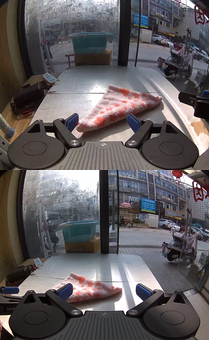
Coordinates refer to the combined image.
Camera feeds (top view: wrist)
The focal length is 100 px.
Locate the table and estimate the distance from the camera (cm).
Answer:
[81,103], 34.7 cm

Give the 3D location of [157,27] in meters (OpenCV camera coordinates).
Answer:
(3.148, -3.748, 4.125)

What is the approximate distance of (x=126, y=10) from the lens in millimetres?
449

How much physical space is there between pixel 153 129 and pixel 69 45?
706mm

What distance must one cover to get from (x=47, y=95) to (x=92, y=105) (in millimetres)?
214

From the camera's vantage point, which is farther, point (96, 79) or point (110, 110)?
point (96, 79)

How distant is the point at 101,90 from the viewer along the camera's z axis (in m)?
0.412

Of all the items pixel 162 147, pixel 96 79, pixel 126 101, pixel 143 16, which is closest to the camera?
pixel 162 147

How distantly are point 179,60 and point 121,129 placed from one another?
2716mm

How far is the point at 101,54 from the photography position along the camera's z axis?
727 millimetres

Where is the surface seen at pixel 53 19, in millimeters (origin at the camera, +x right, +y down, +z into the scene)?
(-341, -491, 469)

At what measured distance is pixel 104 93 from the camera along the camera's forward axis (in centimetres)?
36.5

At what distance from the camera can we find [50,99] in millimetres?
357

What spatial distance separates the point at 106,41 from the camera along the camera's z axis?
63.0 centimetres

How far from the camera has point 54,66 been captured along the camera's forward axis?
0.690 m

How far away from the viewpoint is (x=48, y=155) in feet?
0.135

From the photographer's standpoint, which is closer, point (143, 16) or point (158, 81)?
point (158, 81)

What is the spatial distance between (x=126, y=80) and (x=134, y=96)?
16.2cm

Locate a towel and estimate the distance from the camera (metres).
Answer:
(117, 107), 0.289 metres
